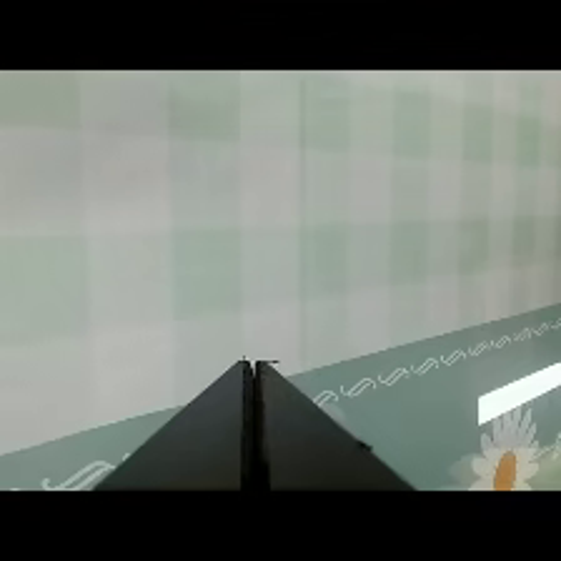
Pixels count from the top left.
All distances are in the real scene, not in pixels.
Question: I want to know how far the spot at (21, 264) is from the spot at (83, 374). No need to be exact.
Answer: 5 cm

Question: Ranking the spot at (21, 264) and the spot at (411, 88) by distance from the camera, which comes out farther?
Answer: the spot at (411, 88)

Question: what depth is the spot at (289, 93) at
No need to be exact.
Answer: 29 cm

Question: Pick the nearer of the spot at (189, 244) and the spot at (371, 341).
Answer: the spot at (189, 244)

